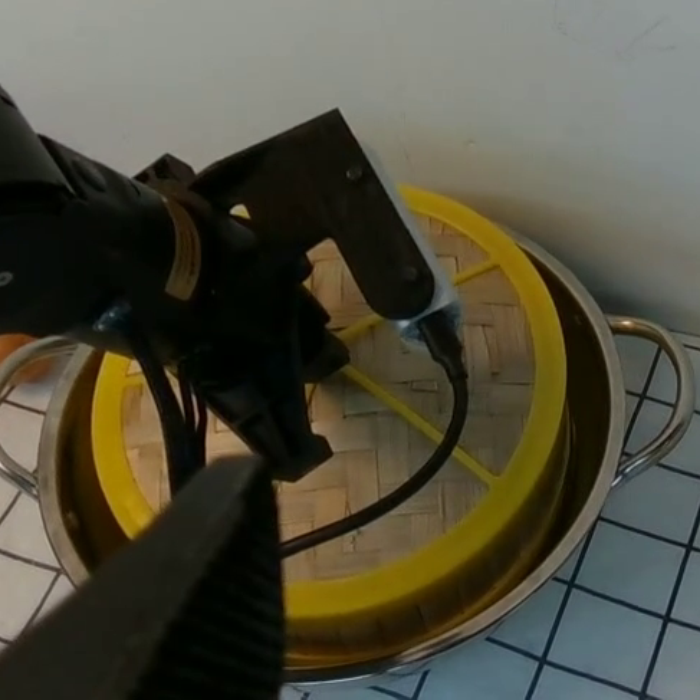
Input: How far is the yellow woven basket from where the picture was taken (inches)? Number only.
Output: 21.9
